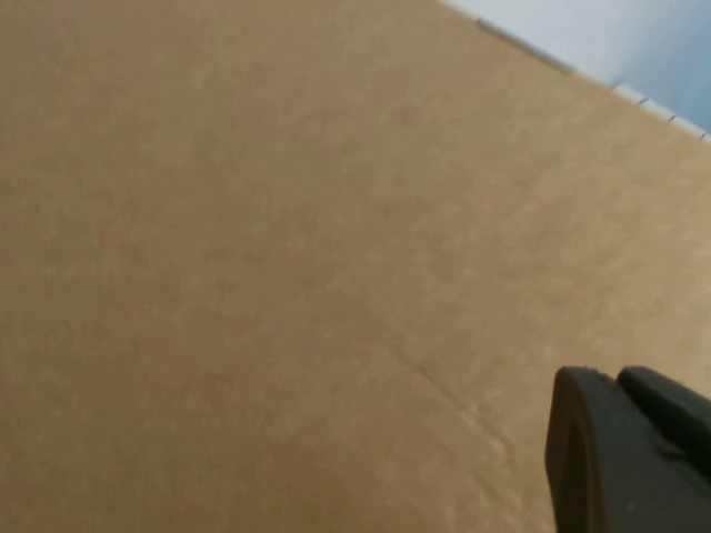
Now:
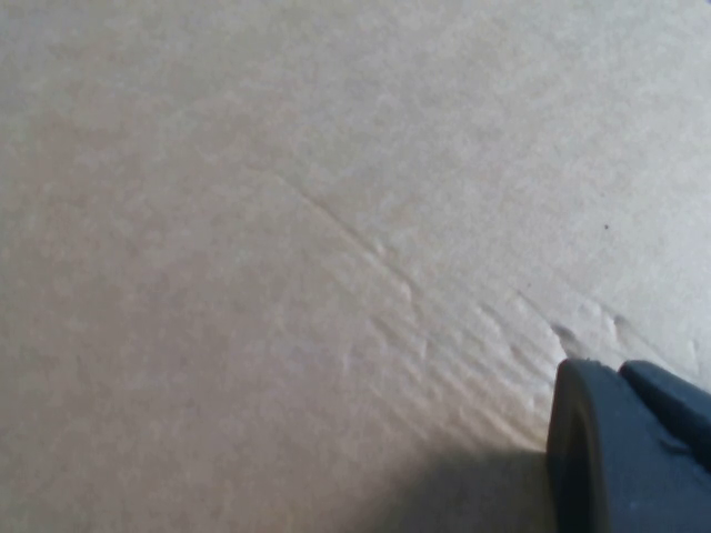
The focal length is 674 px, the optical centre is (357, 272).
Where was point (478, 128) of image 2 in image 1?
[552, 295]
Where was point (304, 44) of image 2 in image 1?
[398, 233]
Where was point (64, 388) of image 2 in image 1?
out of view
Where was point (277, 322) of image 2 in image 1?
[389, 478]
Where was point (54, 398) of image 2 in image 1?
out of view
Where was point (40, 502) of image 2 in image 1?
out of view
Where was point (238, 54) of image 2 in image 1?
[344, 246]
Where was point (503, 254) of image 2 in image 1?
hidden
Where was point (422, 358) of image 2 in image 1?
[519, 510]
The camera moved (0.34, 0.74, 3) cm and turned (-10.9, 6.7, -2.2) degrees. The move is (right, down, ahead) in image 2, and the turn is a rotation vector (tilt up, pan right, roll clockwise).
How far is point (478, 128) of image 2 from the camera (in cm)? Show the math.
Same point in image 1: (552, 295)
Lens distortion: small
Corrected for the turn = (552, 295) rotated by (10.9, -6.7, 2.2) degrees = (472, 173)
Parallax in y = 173 - 128 = 45 px
Pixels from centre = 173 - 272 = -99 px
Depth = (focal length * move down - pixels from centre * move ahead) / parallax = (674 * 0.74 - (-99) * 3) / 45 = (498.76 - (-297)) / 45 = 795.76 / 45 = 17.7 cm
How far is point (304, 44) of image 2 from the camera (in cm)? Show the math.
Same point in image 1: (398, 233)
Lens distortion: small
Corrected for the turn = (398, 233) rotated by (10.9, -6.7, 2.2) degrees = (323, 101)
Parallax in y = 101 - 44 = 57 px
Pixels from centre = 101 - 272 = -171 px
Depth = (focal length * move down - pixels from centre * move ahead) / parallax = (674 * 0.74 - (-171) * 3) / 57 = (498.76 - (-513)) / 57 = 1011.76 / 57 = 17.8 cm
